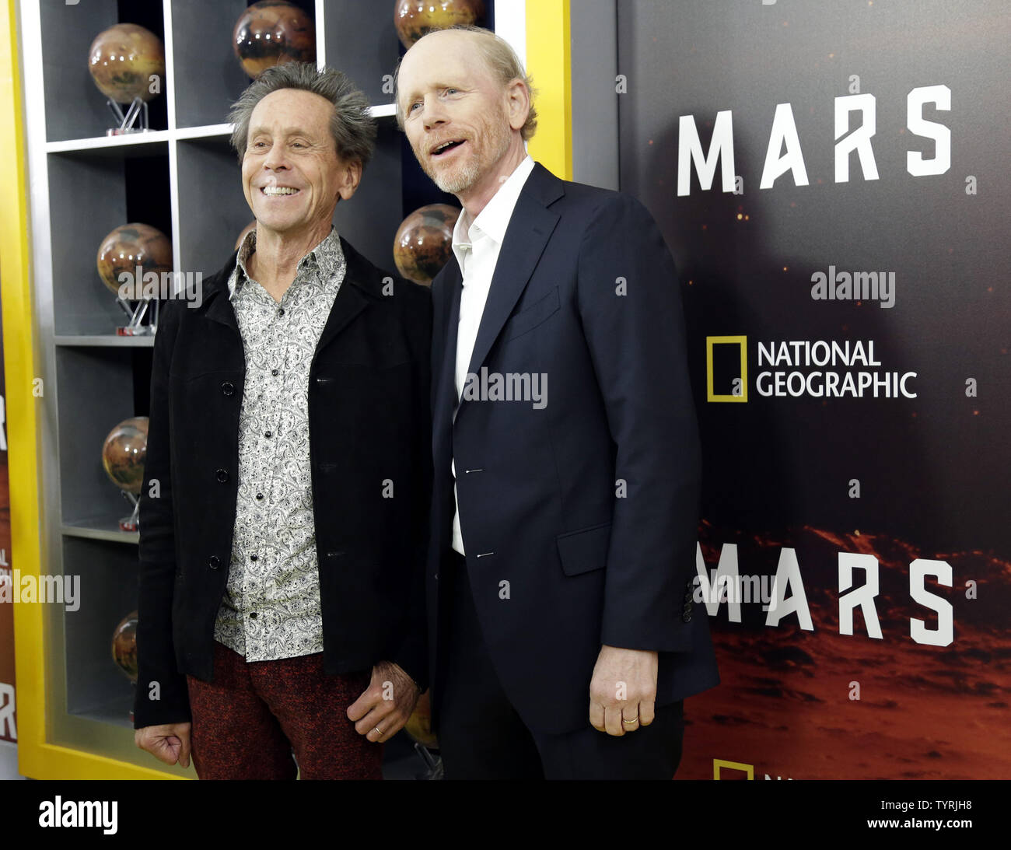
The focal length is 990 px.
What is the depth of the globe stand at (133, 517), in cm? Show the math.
Edge pixels: (132, 492), (128, 532)
Actual size ≈ 11.5 cm
Apparent size = √((132 - 128)² + (532 - 492)²) = 40 px
Depth = focal length × actual size / apparent size = 990 × 11.5 / 40 = 284.6 cm
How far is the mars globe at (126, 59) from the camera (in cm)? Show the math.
Edge pixels: (126, 23), (126, 104)
Actual size ≈ 22.4 cm
Apparent size = 104 - 23 = 81 px
Depth = focal length × actual size / apparent size = 990 × 22.4 / 81 = 273.8 cm
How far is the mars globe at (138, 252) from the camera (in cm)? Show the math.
Edge pixels: (98, 272), (169, 240)
Actual size ≈ 21.7 cm
Apparent size = √((169 - 98)² + (272 - 240)²) = 78 px
Depth = focal length × actual size / apparent size = 990 × 21.7 / 78 = 275.4 cm
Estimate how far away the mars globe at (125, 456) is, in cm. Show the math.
Edge pixels: (134, 416), (125, 492)
Actual size ≈ 21.0 cm
Apparent size = √((134 - 125)² + (492 - 416)²) = 77 px
Depth = focal length × actual size / apparent size = 990 × 21.0 / 77 = 270.0 cm
